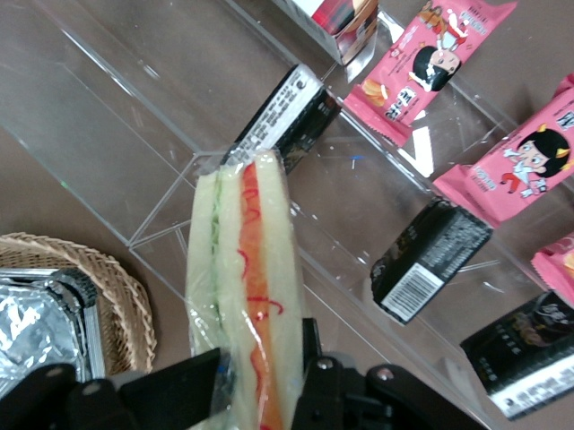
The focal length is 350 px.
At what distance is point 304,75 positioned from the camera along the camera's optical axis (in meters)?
0.187

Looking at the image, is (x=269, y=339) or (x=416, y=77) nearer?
(x=269, y=339)

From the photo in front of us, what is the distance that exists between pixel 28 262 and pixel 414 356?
0.409m

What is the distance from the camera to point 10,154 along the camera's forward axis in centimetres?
39.8

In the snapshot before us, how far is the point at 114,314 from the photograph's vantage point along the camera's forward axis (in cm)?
36.1

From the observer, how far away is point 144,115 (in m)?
0.359

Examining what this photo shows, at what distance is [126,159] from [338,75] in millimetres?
237

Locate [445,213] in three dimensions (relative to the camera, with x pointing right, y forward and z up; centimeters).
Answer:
(8.7, 19.5, 0.1)

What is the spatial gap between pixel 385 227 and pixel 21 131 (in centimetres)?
41.7

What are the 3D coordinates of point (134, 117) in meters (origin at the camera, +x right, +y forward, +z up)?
(-0.165, 0.362, 0.103)

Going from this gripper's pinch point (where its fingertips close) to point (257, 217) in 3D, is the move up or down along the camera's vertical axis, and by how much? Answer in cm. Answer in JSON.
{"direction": "up", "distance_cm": 5.3}

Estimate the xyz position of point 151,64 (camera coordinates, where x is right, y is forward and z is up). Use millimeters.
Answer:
(-142, 349, 154)

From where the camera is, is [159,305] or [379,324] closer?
[379,324]

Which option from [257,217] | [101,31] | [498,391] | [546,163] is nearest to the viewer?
[257,217]

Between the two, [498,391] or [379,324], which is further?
[379,324]

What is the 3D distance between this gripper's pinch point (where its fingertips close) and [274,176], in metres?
0.073

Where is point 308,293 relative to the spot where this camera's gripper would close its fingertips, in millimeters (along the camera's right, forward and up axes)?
(29, 205, -28)

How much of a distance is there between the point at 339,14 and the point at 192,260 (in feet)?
0.553

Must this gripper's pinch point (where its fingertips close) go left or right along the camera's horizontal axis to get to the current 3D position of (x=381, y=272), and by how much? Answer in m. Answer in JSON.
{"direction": "right", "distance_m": 0.067}

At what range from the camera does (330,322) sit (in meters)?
0.361

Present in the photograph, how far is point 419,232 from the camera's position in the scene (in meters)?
0.207

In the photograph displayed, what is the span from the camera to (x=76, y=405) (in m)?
0.091

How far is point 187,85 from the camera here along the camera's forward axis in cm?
34.6

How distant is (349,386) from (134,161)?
0.346m

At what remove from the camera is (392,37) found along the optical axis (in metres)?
0.304

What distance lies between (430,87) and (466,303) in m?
0.210

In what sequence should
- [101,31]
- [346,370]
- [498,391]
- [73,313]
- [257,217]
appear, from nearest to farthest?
[346,370], [257,217], [498,391], [73,313], [101,31]
